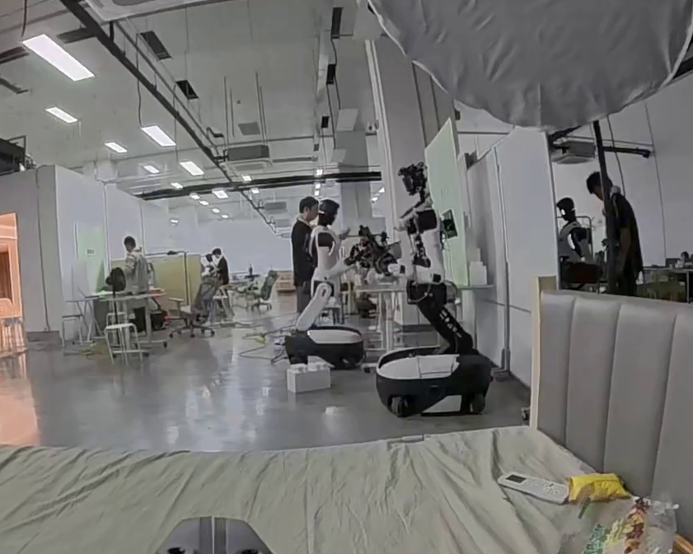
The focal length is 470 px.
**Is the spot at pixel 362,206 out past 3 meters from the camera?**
Yep.

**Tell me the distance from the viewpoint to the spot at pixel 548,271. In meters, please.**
2.746 meters.

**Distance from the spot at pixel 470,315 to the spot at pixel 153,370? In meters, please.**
3.188 meters.

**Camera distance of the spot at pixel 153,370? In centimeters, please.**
443.9 centimeters.

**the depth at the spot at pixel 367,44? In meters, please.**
6.279 meters.

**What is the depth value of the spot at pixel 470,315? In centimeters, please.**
433.2 centimeters.

